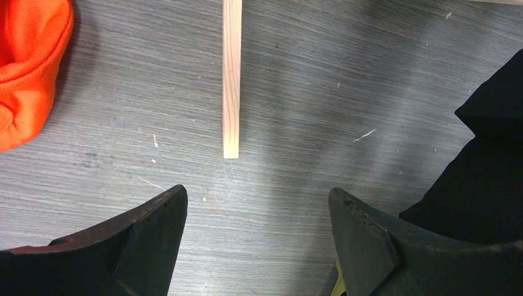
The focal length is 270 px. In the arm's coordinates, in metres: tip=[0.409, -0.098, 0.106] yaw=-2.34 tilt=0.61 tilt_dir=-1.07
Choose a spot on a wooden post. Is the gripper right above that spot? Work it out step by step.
Wooden post: pixel (231, 44)
Spot straight below the gripper: (241, 147)
Error right in the image ~ -0.006 m
Error up in the image ~ 0.076 m
Image right, in the arm's axes = (cos(yaw), sin(yaw)) = (cos(-2.34), sin(-2.34)) = (-0.696, -0.718)
Image up, in the arm's axes = (-sin(yaw), cos(yaw)) = (0.718, -0.696)
Move = error right * image right + error up * image up = -0.006 * (-0.696, -0.718) + 0.076 * (0.718, -0.696) = (0.059, -0.049) m
Goal = tip + move = (0.409, -0.098) + (0.059, -0.049) = (0.468, -0.147) m
Distance to move = sqrt(0.059**2 + (-0.049)**2) = 0.077 m
Lined up (within 0.02 m)? 0.077 >= 0.02, so no
